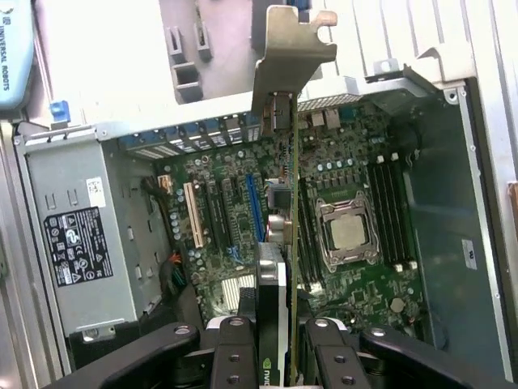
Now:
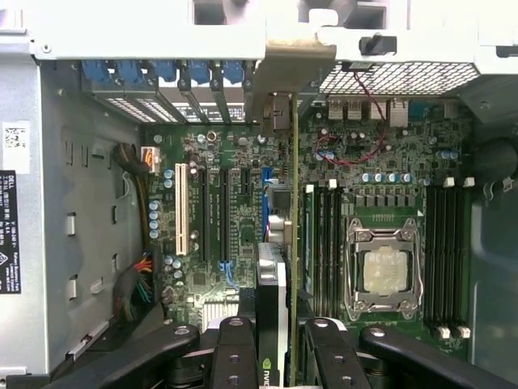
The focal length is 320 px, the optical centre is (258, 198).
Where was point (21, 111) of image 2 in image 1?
[95, 171]
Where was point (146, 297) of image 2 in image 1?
[181, 280]
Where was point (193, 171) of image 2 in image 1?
[196, 186]
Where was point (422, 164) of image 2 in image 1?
[360, 150]
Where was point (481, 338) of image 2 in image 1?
[427, 267]
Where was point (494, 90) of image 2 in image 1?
[383, 96]
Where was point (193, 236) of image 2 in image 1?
[205, 232]
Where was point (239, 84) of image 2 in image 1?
[216, 128]
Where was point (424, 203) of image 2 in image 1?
[367, 178]
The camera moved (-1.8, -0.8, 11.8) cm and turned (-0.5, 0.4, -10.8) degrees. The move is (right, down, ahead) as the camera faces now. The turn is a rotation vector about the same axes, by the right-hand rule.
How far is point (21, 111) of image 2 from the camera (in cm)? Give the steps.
Same point in image 1: (95, 171)
Lens distortion: small
With the camera's turn undone = (95, 171) rotated by (0.5, -0.4, 10.8) degrees = (100, 138)
Disparity in x = 100 − 21 = 79 px
Pixels from centre = 100 − 258 = -158 px
Depth = (focal length × move right − pixels from centre × move ahead) / disparity = (320 × (-1.8) − (-158) × 11.8) / 79 = (-576 − (-1864.4)) / 79 = 1288.4 / 79 = 16.3 cm
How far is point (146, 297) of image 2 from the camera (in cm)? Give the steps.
Same point in image 1: (181, 280)
Lens distortion: small
With the camera's turn undone = (181, 280) rotated by (0.5, -0.4, 10.8) degrees = (165, 261)
Disparity in y = 261 − 297 = -36 px
Pixels from centre = 261 − 198 = 63 px
Depth = (focal length × move down − pixels from centre × move ahead) / disparity = (320 × (-0.8) − 63 × 11.8) / (-36) = (-256 − 743.4) / (-36) = -999.4 / (-36) = 27.8 cm
